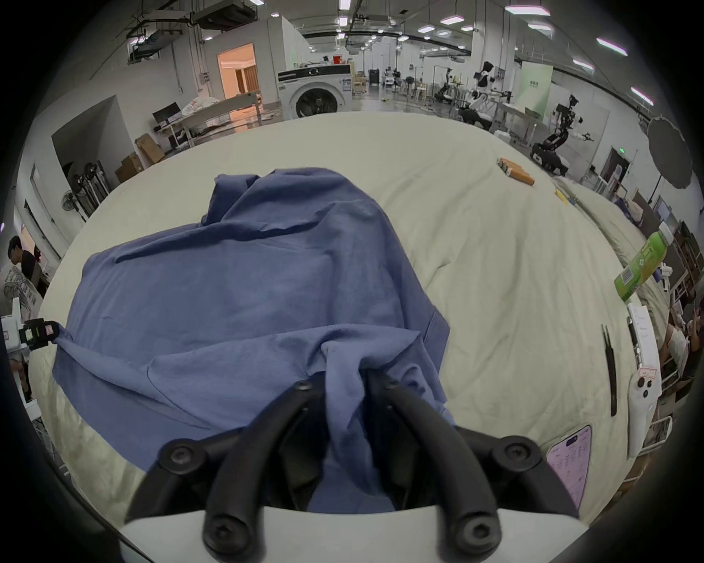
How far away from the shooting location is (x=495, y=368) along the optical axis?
0.433ft

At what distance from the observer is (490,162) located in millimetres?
366

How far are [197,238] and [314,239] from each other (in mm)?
151

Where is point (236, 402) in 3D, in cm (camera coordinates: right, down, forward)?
(-10.7, 11.1, 15.2)

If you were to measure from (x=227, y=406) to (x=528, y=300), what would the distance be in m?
0.31

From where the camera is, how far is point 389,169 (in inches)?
11.93

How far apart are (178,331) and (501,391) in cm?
29.2

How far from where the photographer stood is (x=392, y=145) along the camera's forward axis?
37.6 centimetres

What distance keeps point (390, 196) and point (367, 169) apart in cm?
8.8

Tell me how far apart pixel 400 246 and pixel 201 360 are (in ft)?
0.75

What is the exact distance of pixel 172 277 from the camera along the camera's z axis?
0.19 m

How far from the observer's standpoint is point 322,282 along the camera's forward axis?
176 mm

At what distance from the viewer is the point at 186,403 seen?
142mm

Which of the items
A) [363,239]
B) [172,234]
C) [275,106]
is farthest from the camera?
[275,106]

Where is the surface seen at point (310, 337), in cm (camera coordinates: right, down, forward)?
(-3.7, 4.8, 17.6)

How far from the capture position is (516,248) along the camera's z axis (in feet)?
0.67

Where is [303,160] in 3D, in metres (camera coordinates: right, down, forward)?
(-0.091, -0.223, 0.335)

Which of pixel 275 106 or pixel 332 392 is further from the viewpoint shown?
pixel 275 106

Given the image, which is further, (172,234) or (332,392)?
(172,234)

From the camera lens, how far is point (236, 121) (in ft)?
12.94

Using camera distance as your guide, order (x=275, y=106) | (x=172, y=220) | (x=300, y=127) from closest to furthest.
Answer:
(x=172, y=220) → (x=300, y=127) → (x=275, y=106)

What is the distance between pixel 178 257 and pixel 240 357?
16.0 centimetres

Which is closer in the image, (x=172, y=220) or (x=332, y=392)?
(x=332, y=392)
